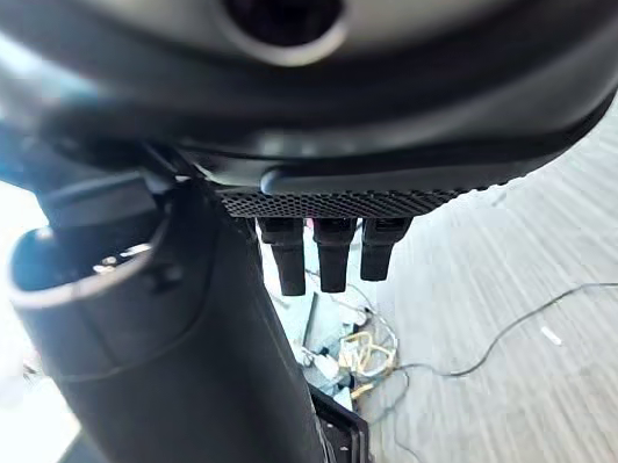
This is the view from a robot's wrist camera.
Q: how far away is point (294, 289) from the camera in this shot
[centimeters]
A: roughly 18.0 cm
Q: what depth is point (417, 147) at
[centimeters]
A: roughly 5.8 cm
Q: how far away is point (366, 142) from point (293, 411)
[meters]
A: roughly 0.054 m
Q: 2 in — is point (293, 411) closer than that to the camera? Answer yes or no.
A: no
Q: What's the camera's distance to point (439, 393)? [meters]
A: roughly 0.953 m
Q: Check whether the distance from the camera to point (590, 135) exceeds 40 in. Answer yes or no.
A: yes
